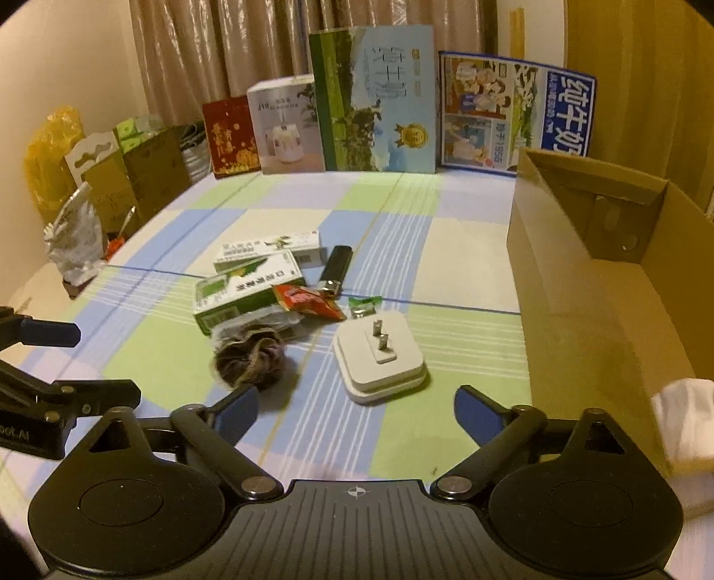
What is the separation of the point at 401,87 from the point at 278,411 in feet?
1.638

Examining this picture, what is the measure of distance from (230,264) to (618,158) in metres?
0.769

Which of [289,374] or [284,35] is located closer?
[289,374]

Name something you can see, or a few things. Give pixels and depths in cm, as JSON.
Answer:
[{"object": "red snack packet", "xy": [308, 301], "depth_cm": 29.4}, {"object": "white plug adapter", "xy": [379, 357], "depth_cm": 23.8}, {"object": "cardboard box", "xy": [593, 285], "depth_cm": 13.6}, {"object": "curtain", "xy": [214, 40], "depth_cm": 110.0}, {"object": "small green candy", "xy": [364, 306], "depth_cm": 31.2}, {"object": "black lighter", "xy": [335, 271], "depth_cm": 35.9}]

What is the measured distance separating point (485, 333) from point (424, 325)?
5.7cm

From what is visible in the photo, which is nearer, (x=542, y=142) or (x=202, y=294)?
(x=202, y=294)

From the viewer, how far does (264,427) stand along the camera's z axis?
237 mm

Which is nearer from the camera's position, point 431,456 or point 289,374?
point 431,456

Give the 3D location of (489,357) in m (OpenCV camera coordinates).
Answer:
(0.115, 0.041, 0.268)

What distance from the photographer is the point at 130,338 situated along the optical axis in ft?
1.047

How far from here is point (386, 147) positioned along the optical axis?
0.535 metres

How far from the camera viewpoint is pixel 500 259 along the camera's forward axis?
1.186ft

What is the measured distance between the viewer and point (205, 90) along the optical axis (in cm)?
128.6

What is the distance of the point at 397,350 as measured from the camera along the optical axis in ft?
0.800

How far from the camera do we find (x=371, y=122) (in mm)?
506

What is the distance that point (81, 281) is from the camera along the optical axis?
832 mm

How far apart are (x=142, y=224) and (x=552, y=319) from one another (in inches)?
50.74

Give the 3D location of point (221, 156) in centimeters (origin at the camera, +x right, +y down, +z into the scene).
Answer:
(-27.5, -31.4, 60.2)
